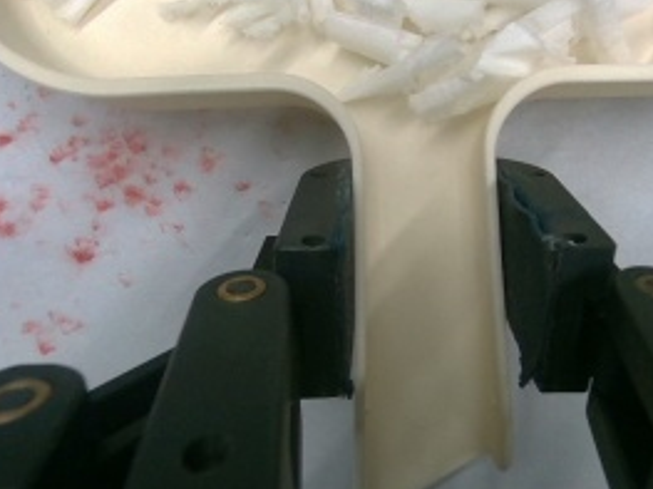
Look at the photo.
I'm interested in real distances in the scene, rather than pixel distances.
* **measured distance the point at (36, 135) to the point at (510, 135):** 0.102m
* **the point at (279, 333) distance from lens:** 0.061m
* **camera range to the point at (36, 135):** 0.125m
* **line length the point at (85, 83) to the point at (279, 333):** 0.064m
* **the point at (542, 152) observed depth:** 0.110m
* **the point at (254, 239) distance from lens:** 0.118m
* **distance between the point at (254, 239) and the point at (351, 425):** 0.044m
